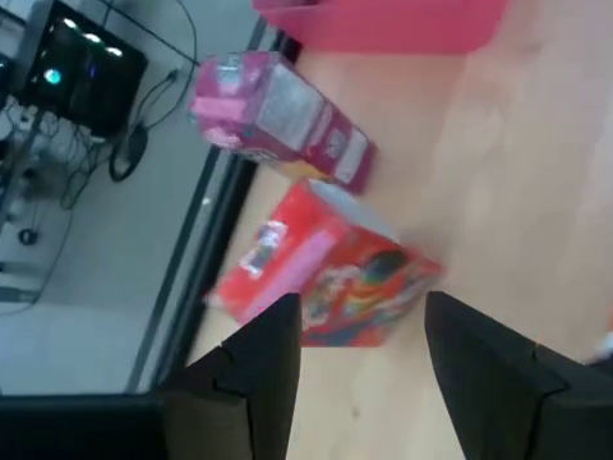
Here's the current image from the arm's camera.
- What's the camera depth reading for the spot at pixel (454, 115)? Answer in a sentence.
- The camera sees the spot at pixel (454, 115) at a depth of 28.2 cm.
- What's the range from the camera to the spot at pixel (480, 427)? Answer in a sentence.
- In this image, the depth of the spot at pixel (480, 427) is roughly 7.5 cm.
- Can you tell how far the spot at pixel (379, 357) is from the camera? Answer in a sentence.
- Judging by eye, the spot at pixel (379, 357) is 27.4 cm from the camera.
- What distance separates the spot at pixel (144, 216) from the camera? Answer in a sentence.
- The spot at pixel (144, 216) has a depth from the camera of 193.8 cm.
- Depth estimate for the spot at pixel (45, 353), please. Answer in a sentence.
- The spot at pixel (45, 353) has a depth from the camera of 216.9 cm.
